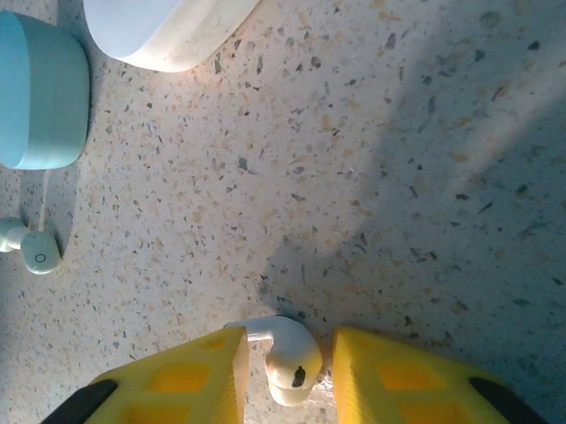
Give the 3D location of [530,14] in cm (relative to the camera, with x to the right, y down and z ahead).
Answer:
(4.6, -3.7, 6.4)

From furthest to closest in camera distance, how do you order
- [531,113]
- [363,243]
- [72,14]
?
1. [72,14]
2. [363,243]
3. [531,113]

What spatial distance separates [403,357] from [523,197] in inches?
1.57

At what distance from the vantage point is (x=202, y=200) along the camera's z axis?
0.378 feet

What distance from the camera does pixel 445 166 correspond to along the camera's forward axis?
0.244 ft

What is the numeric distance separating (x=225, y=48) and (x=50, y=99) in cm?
7.5

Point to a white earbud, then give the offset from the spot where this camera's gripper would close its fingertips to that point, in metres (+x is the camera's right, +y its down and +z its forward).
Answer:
[292, 366], offset (0.001, 0.004, -0.004)

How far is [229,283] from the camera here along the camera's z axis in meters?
0.113

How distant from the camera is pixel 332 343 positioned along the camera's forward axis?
94 millimetres

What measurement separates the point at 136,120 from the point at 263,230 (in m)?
0.069

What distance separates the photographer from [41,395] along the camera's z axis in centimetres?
21.0

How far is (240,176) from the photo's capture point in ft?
0.346

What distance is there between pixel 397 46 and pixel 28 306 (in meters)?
0.240

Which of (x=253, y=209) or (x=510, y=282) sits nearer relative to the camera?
(x=510, y=282)

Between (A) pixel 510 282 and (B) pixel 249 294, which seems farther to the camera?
(B) pixel 249 294

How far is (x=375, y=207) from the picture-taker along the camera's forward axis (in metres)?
0.084

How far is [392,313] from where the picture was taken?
0.084 meters

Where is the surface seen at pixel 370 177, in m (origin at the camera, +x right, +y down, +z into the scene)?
(0.021, -0.009, 0.084)
